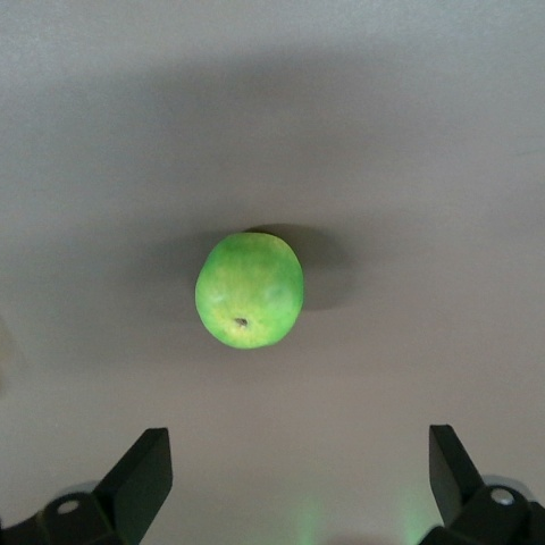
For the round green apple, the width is 0.07 metres.
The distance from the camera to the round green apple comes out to 0.29 metres.
